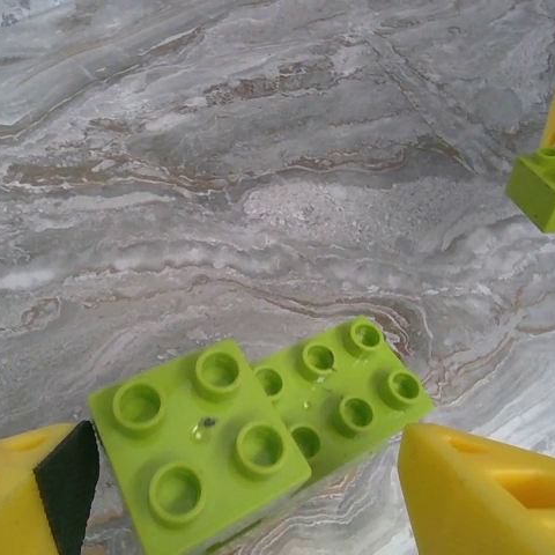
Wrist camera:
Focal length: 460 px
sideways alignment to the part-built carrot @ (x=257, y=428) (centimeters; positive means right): 0.2
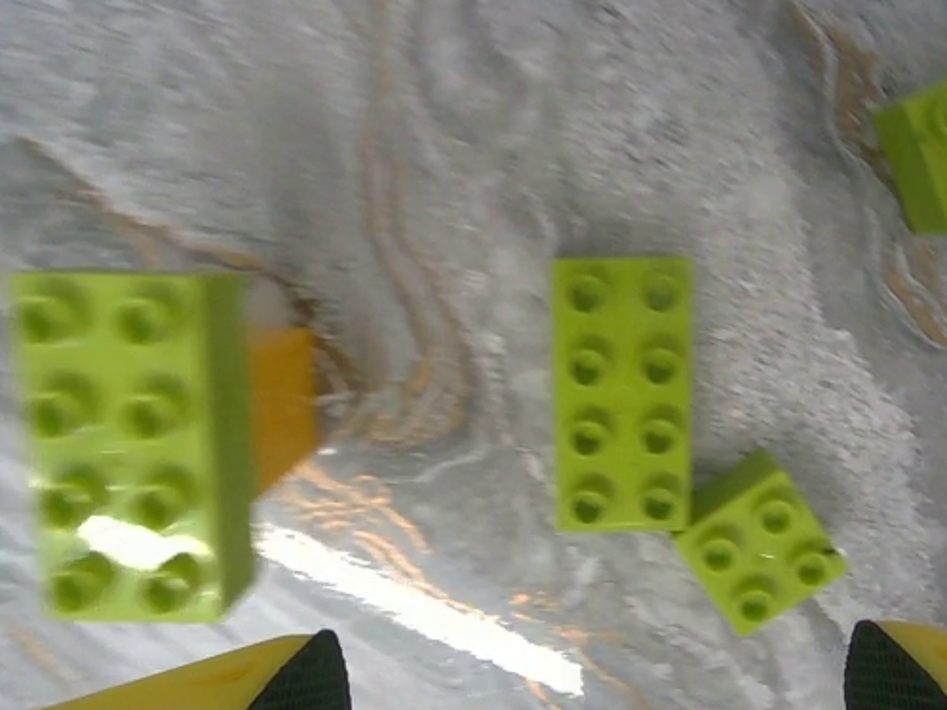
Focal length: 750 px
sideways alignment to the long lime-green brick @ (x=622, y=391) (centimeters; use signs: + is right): 0.7
